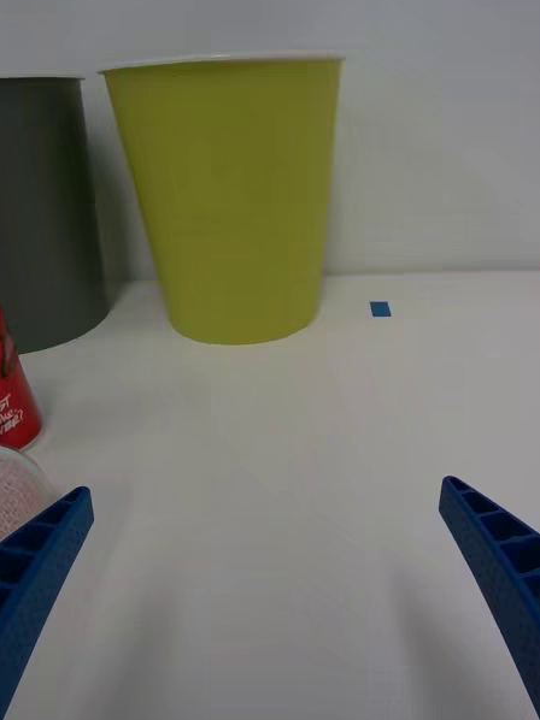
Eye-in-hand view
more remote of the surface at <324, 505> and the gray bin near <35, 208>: gray bin near <35, 208>
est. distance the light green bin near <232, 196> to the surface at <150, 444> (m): 0.198
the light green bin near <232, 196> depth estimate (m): 0.368
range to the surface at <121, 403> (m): 0.369
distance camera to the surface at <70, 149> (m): 0.409
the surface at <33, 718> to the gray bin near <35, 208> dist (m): 0.361
